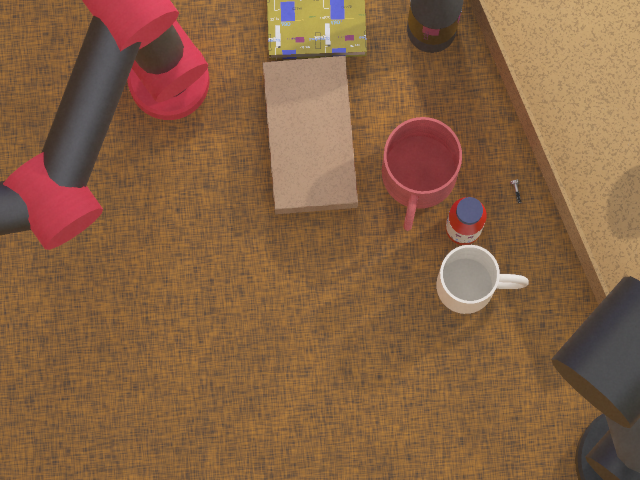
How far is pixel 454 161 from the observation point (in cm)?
284.1

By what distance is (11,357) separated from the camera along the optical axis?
281.7cm

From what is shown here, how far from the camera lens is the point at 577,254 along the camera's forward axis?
2.834 m

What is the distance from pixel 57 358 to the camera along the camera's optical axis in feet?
9.241

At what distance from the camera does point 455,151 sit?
9.194 feet

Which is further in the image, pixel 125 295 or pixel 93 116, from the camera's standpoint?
pixel 125 295

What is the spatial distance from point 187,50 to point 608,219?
0.544m

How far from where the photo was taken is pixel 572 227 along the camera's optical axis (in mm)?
2794

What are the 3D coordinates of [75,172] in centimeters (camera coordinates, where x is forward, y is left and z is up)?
(247.9, 25.4, 7.0)

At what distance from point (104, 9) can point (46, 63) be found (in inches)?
17.88

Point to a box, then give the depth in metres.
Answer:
(310, 135), 2.825 metres

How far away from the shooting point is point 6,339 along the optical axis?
2820mm

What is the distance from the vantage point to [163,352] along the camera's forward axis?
2.818m

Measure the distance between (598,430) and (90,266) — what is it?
2.060 feet

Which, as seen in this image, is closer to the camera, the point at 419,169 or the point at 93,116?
the point at 93,116

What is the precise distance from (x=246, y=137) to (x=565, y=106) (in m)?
0.384

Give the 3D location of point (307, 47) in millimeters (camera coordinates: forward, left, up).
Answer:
(2854, 15, 230)
